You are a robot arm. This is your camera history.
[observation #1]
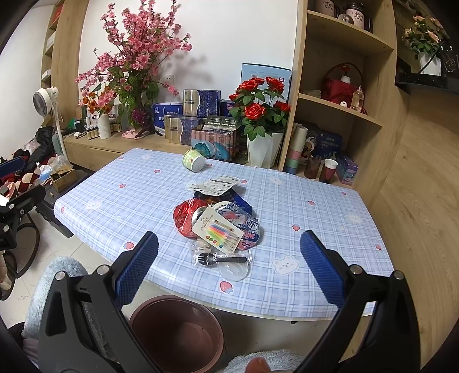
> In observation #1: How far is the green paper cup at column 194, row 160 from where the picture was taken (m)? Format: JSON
{"estimate_m": 0.660}
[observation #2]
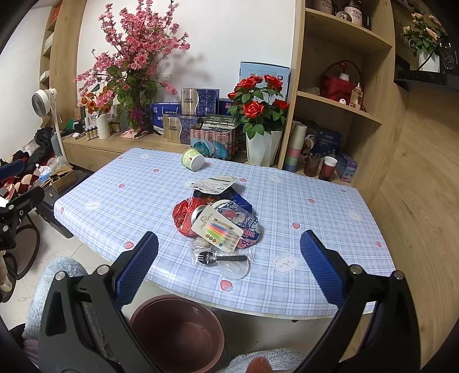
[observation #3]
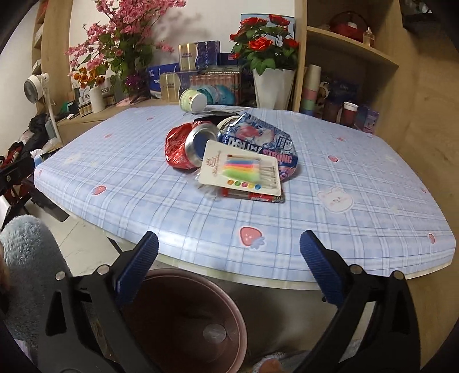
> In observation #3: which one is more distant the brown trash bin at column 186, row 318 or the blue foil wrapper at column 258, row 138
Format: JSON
{"estimate": "brown trash bin"}
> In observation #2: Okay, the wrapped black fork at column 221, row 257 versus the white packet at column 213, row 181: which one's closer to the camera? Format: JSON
{"estimate": "wrapped black fork"}
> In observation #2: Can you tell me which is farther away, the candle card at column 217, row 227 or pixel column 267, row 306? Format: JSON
{"estimate": "candle card at column 217, row 227"}
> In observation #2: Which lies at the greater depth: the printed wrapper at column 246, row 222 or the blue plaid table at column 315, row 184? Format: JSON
{"estimate": "blue plaid table"}
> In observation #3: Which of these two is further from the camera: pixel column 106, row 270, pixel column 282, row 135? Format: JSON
{"estimate": "pixel column 282, row 135"}
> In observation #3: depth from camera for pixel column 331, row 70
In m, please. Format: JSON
{"estimate_m": 0.675}
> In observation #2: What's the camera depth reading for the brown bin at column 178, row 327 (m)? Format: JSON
{"estimate_m": 0.491}
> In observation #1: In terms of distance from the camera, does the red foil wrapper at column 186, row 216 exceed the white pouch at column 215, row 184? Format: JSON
{"estimate": false}
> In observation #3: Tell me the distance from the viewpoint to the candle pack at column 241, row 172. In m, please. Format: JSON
{"estimate_m": 0.232}
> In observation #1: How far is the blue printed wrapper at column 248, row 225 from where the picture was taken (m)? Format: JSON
{"estimate_m": 0.422}
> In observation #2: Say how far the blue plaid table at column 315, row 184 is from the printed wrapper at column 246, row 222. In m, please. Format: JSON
{"estimate_m": 0.442}
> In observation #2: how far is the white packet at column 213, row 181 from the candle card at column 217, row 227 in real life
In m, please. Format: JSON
{"estimate_m": 0.200}
